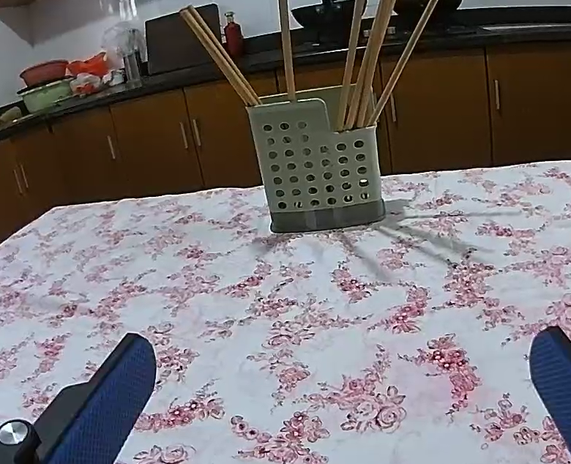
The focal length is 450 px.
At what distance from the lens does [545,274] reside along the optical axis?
1.081ft

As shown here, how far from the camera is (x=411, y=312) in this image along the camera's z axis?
1.080ft

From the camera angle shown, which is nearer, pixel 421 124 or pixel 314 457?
pixel 314 457

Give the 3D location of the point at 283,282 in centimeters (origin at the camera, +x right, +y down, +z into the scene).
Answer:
(-0.2, 4.5, 40.8)

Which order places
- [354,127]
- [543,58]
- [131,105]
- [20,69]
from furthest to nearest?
[20,69] > [131,105] > [543,58] > [354,127]

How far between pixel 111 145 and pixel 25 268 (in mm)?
1447

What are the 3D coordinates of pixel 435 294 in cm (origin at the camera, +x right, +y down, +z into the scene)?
(11.8, 5.1, 34.3)

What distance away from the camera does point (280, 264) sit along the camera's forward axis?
1.436ft

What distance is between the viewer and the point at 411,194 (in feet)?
1.762

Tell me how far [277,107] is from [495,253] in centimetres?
25.4

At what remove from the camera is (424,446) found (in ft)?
0.715

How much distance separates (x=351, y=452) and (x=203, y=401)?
0.353ft

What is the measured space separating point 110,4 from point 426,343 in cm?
254.7

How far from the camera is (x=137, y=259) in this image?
1.673 ft

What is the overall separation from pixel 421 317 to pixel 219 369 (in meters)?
0.152

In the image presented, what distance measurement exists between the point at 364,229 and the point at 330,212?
41mm

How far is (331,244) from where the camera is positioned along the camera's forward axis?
1.494 feet

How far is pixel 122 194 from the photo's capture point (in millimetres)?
1959

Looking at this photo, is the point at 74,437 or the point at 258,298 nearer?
the point at 74,437

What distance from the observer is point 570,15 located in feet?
5.395

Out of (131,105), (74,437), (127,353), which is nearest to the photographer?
(74,437)

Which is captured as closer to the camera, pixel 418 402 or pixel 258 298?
pixel 418 402

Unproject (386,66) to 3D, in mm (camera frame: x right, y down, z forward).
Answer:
(347, -582, 1482)
